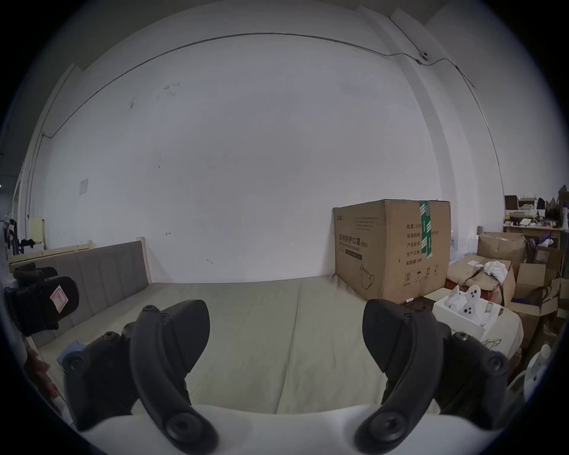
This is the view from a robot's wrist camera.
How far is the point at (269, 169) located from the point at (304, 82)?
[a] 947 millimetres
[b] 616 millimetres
[a] 947 millimetres
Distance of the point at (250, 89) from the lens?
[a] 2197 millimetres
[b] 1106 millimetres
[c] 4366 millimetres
[b] 1106 millimetres
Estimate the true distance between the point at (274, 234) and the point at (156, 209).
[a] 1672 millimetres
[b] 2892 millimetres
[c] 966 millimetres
[c] 966 millimetres
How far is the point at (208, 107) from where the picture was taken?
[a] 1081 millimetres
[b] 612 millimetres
[a] 1081 millimetres
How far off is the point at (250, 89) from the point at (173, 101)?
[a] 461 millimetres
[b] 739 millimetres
[b] 739 millimetres
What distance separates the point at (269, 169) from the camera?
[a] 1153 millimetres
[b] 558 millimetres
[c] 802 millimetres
[a] 1153 millimetres
